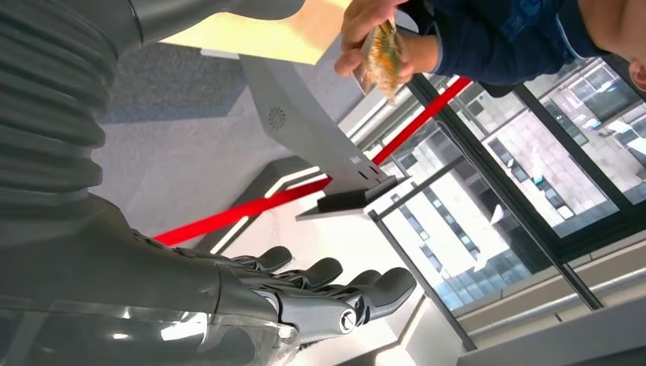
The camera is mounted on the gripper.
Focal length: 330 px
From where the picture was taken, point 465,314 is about 392.3 cm away.
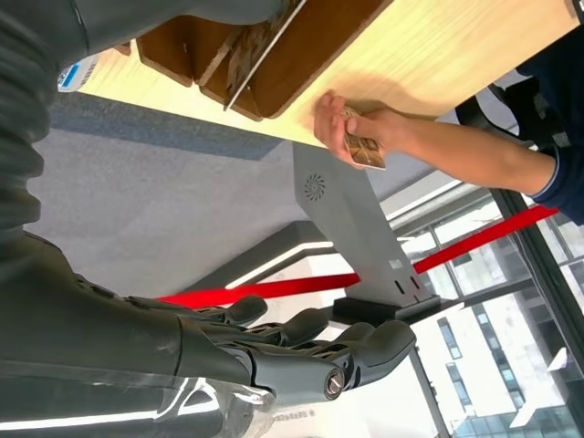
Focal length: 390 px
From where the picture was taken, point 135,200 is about 223.3 cm away.
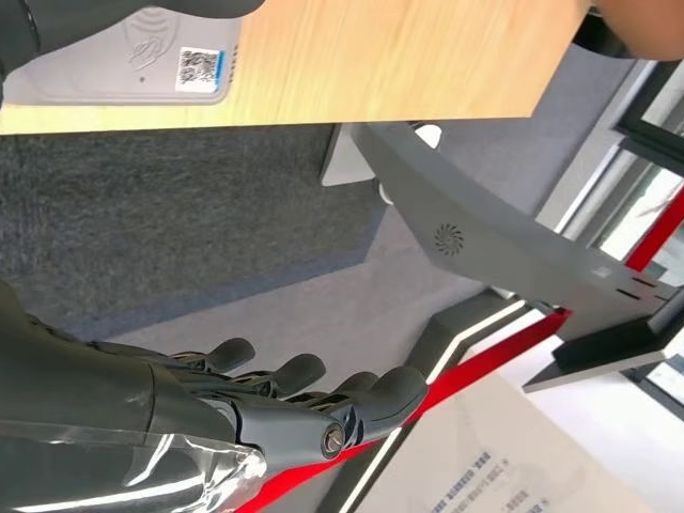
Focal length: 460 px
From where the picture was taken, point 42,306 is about 119.0 cm away.
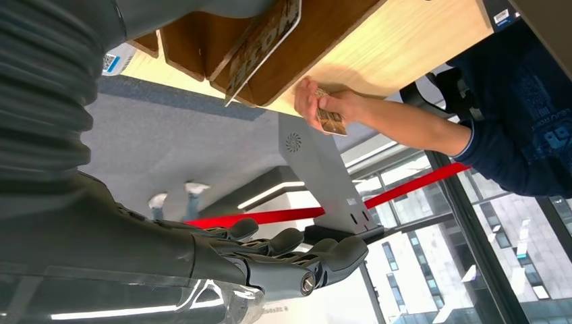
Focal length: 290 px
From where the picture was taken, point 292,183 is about 358.4 cm away.
